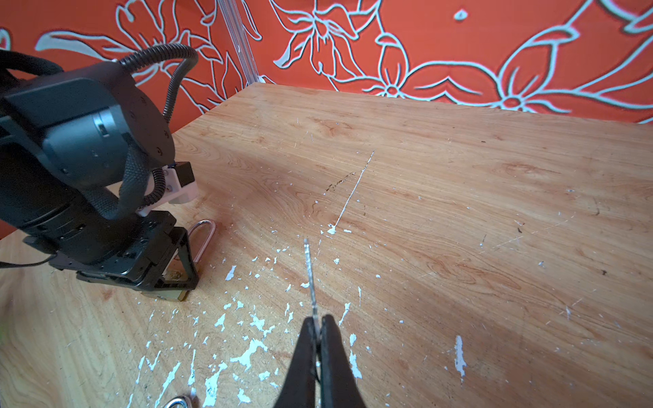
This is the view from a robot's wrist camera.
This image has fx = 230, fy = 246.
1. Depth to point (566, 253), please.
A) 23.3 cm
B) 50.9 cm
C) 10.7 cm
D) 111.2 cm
A
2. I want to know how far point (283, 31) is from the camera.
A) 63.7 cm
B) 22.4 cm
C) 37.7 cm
A
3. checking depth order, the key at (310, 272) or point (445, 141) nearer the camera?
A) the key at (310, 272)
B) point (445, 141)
A
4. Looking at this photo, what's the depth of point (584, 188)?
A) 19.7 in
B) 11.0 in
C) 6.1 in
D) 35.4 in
B
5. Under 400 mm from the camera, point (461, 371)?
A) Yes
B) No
A
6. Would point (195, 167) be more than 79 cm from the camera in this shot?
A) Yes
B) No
B
